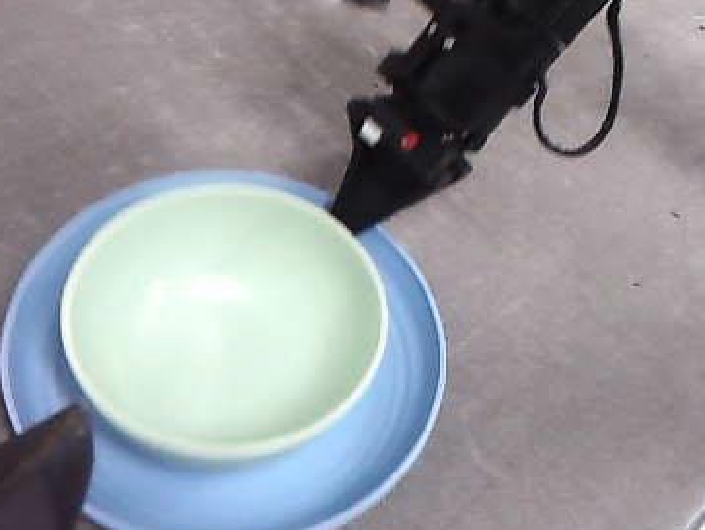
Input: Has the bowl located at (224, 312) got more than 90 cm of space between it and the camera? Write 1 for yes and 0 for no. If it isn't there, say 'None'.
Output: 0
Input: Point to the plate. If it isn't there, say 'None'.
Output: (369, 427)
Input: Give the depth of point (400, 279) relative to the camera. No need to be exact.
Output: 48 cm
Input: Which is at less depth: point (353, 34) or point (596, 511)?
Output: Point (596, 511)
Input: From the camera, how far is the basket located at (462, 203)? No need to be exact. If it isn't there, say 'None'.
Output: None
